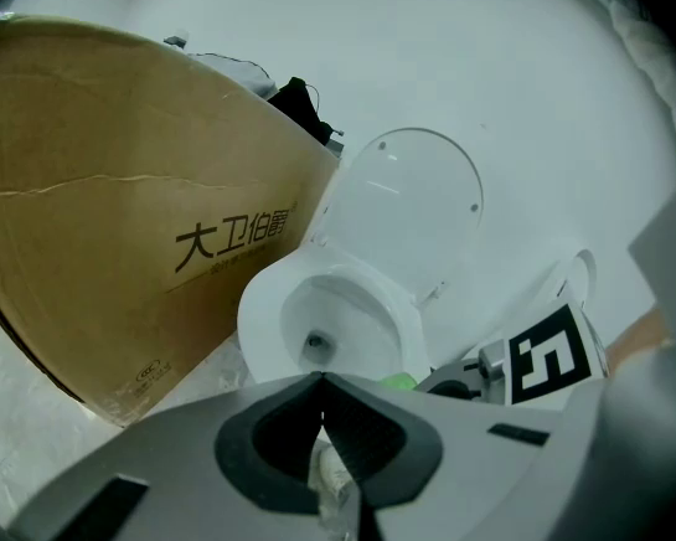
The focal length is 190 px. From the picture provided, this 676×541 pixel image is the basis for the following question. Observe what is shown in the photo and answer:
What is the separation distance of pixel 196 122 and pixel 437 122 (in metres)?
0.725

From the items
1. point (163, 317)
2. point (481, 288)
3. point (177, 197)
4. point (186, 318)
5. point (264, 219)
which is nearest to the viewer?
point (177, 197)

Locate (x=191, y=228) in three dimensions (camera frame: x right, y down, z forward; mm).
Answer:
(-206, -62, 217)

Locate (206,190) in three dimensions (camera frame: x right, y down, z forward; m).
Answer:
(-0.176, -0.112, 0.209)

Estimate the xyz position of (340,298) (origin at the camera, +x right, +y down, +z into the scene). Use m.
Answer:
(0.007, 0.077, 0.509)

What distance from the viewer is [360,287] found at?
455 mm

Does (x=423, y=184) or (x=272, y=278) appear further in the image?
(x=423, y=184)

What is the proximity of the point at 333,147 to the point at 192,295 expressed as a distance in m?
0.646

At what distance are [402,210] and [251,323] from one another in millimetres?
418

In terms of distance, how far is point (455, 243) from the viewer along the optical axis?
1.446 ft

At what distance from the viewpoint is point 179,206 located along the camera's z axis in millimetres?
179

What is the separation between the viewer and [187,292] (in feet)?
0.871

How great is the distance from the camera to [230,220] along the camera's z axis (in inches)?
11.46

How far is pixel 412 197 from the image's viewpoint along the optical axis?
0.436m

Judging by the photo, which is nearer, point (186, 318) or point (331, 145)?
point (186, 318)

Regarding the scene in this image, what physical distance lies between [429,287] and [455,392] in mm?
372

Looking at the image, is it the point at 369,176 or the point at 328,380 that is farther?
the point at 369,176

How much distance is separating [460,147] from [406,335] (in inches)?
18.34

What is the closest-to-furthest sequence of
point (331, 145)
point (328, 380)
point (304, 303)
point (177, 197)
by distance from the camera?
point (328, 380)
point (177, 197)
point (304, 303)
point (331, 145)

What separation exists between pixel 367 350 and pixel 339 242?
0.995 ft

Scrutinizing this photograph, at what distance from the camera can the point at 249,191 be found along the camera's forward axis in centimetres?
30.1

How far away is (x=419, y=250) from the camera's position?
465 millimetres

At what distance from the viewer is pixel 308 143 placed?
0.368 m
